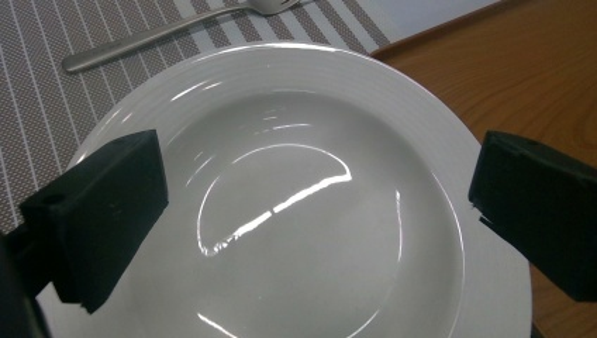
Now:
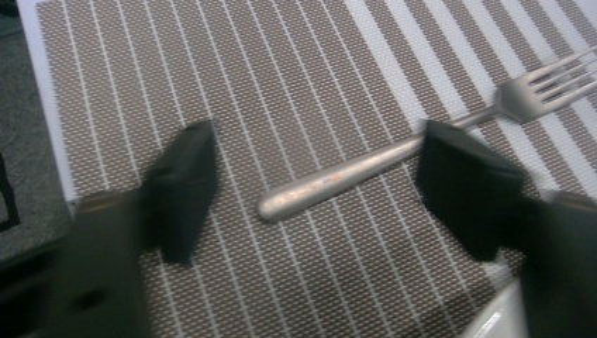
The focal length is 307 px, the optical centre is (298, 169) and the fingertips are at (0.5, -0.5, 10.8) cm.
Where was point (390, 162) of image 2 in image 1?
[165, 36]
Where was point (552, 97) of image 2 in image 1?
[290, 2]
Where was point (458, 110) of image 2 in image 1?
[217, 3]
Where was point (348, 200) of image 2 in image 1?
[132, 62]
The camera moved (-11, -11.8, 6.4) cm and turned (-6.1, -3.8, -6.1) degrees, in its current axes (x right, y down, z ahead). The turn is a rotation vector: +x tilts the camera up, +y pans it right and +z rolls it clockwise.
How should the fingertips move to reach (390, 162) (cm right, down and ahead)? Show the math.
Same point in image 1: (165, 36)
Lens distortion: small
Without the rotation = (165, 36) rotated by (6.1, 3.8, 6.1) degrees = (199, -14)
Parallax in x = 199 - 390 = -191 px
Pixels from centre = 199 - 298 = -99 px
Depth = (focal length * move right - pixels from centre * move ahead) / parallax = (307 * (-11) - (-99) * 6.4) / (-191) = (-3377 - (-633.6)) / (-191) = -2743.4 / (-191) = 14.4 cm
Right of the camera = (x - centre x) * depth / focal length = (390 - 298) * 14.4 / 307 = 4.3 cm
Down from the camera = (y - centre y) * depth / focal length = (162 - 169) * 14.4 / 307 = -0.3 cm
Offset = (right, down, depth) - fingertips = (4.3, -0.3, 14.4) - (0.5, -0.5, 10.8) = (3.8, 0.2, 3.6) cm
If I closed now, would that point be between the fingertips? no
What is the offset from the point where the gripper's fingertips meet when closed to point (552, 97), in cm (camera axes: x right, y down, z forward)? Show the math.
Same point in image 1: (290, 2)
Lens distortion: small
Without the rotation = (290, 2) rotated by (6.1, 3.8, 6.1) degrees = (331, -42)
Parallax in x = 331 - 552 = -221 px
Pixels from centre = 331 - 298 = 33 px
Depth = (focal length * move right - pixels from centre * move ahead) / parallax = (307 * (-11) - 33 * 6.4) / (-221) = (-3377 - 211.2) / (-221) = -3588.2 / (-221) = 16.2 cm
Right of the camera ~ 13.6 cm
Down from the camera ~ -3.8 cm
Offset = (right, down, depth) - fingertips = (13.6, -3.8, 16.2) - (0.5, -0.5, 10.8) = (13.1, -3.3, 5.4) cm
If I closed now, would that point be between the fingertips? no
